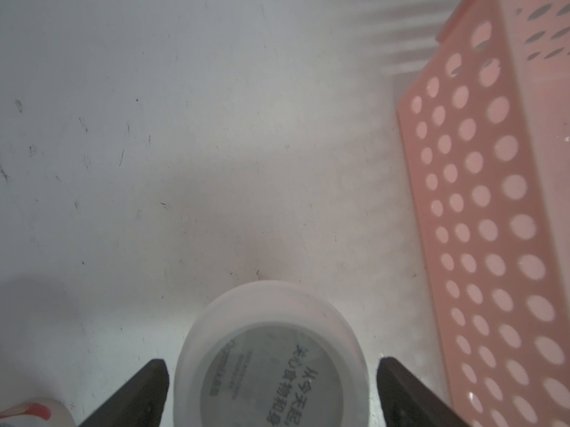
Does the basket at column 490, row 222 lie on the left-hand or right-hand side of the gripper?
Right.

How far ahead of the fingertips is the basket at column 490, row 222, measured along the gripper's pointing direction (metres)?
0.034m.

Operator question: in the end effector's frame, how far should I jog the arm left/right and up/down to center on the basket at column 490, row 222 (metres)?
Right: 0.103m, up: 0.042m.

